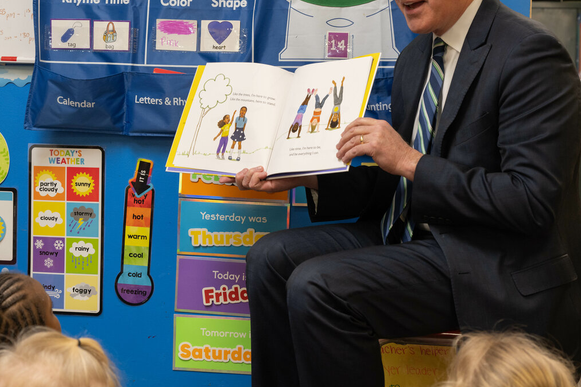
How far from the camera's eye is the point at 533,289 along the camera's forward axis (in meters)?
1.46

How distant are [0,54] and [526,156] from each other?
65.2 inches

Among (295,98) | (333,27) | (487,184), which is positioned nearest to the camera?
(487,184)

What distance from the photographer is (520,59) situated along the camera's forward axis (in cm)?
148

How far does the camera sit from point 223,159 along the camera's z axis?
1770 mm

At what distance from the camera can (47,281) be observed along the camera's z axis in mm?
2296

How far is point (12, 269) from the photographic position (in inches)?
91.0

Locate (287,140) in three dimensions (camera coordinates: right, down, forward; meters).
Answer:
(-0.01, -0.13, 1.70)

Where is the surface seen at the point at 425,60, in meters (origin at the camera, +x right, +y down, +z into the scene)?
(0.34, -0.34, 1.78)

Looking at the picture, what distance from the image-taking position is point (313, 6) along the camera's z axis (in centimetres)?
209

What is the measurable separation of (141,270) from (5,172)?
1.82 feet

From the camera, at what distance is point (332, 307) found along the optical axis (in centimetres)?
148

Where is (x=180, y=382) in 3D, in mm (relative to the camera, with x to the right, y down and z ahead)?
(-354, 606, 2274)

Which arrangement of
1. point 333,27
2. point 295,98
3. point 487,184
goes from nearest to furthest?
1. point 487,184
2. point 295,98
3. point 333,27

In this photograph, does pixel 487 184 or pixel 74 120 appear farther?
pixel 74 120

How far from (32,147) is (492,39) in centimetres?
148

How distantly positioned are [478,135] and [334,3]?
75cm

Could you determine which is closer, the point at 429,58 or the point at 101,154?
the point at 429,58

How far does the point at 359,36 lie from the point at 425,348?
3.13 feet

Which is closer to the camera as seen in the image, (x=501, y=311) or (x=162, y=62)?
(x=501, y=311)

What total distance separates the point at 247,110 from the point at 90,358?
0.86m

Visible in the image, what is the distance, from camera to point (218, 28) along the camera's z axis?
6.96 feet

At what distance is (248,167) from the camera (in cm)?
175
